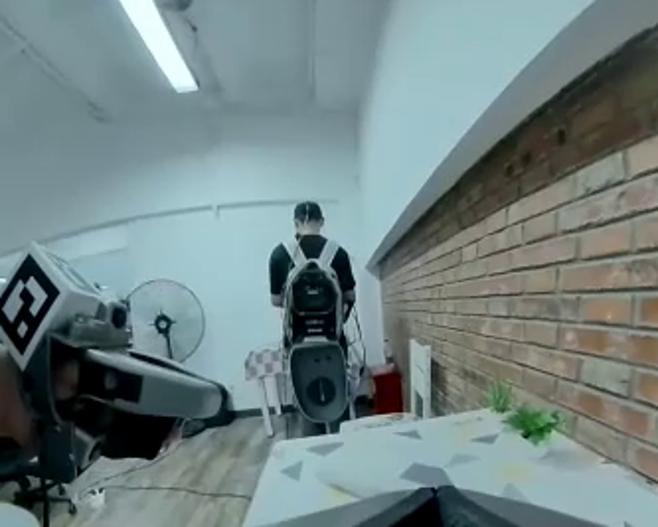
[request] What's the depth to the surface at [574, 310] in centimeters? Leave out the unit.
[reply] 42
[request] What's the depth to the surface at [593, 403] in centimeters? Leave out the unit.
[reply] 34
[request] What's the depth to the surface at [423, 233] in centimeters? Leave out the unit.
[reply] 144
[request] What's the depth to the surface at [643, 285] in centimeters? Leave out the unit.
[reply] 28
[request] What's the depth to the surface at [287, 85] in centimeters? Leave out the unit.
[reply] 310
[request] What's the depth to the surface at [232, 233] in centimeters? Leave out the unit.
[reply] 319
